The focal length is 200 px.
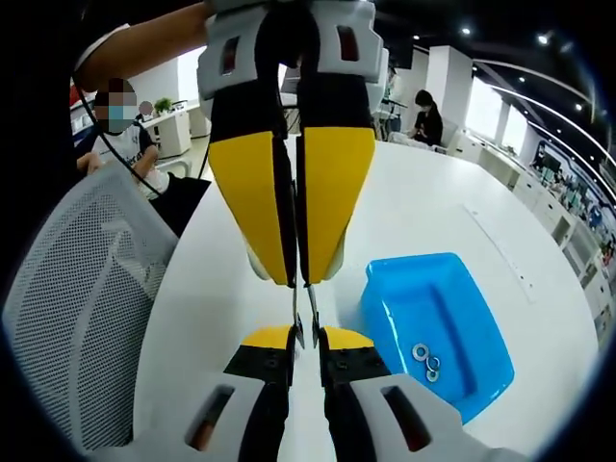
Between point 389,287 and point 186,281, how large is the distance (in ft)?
0.759

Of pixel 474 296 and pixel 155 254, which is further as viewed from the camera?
pixel 155 254

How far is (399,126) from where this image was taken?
216.4cm

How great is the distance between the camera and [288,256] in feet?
0.203

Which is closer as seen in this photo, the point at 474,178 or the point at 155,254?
the point at 155,254

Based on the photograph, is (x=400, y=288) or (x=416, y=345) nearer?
(x=416, y=345)

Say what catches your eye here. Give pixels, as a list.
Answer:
- grey mesh-backed chair (78, 290)
- thin steel tweezers (313, 302)

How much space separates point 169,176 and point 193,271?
0.797 metres

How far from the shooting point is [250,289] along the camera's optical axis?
0.208 m

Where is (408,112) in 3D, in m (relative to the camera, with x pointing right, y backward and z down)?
(1.301, -2.105, -1.627)

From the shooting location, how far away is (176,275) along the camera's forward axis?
0.682ft

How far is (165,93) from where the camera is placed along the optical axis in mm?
2668

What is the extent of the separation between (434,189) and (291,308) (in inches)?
17.76

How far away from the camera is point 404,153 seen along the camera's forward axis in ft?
2.084

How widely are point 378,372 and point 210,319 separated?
0.174 meters

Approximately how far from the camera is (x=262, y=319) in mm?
183

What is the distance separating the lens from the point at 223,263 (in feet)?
0.760

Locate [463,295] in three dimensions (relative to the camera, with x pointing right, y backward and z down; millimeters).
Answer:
(167, -169, 65)
